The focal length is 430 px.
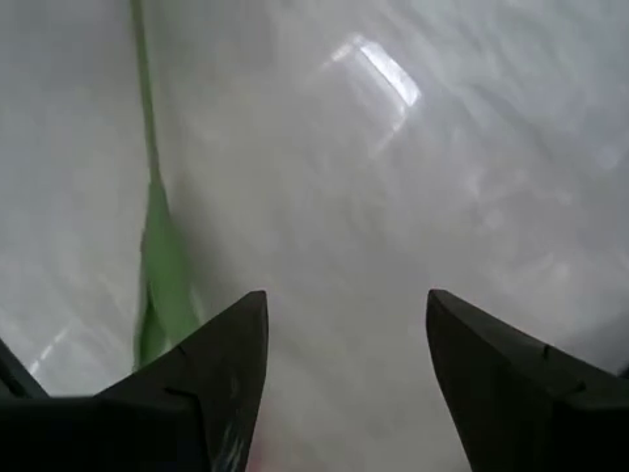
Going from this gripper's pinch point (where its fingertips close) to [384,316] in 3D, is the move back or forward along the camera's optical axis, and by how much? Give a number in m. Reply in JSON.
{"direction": "forward", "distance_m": 0.080}

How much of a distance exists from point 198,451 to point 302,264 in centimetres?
13.3

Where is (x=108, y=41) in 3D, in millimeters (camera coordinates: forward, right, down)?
(196, -97, -92)

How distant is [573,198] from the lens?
181 millimetres

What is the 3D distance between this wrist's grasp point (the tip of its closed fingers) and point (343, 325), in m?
0.084

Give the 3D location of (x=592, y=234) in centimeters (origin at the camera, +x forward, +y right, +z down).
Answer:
(18.1, 11.9, -0.1)

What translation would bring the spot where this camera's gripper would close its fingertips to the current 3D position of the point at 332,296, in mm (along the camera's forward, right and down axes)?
(82, -1, 8)

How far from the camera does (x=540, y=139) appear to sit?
7.15 inches

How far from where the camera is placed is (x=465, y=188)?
0.606 ft

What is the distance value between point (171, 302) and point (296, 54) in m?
0.127

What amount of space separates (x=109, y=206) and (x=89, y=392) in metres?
0.091

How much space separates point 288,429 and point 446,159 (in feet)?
0.463

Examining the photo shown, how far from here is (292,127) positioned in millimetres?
190

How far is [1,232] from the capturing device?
20.3 centimetres

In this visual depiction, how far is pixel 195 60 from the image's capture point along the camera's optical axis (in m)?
0.193

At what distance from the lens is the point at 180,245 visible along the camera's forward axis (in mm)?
196

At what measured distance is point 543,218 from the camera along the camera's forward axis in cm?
18.2

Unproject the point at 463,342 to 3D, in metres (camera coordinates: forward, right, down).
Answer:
(0.086, 0.030, 0.022)

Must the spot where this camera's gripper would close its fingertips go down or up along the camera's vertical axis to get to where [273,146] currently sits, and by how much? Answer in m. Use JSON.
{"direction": "up", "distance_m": 0.060}

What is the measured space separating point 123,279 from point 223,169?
71 millimetres

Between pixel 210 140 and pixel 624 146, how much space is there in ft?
0.590

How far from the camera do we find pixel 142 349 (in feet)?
0.652
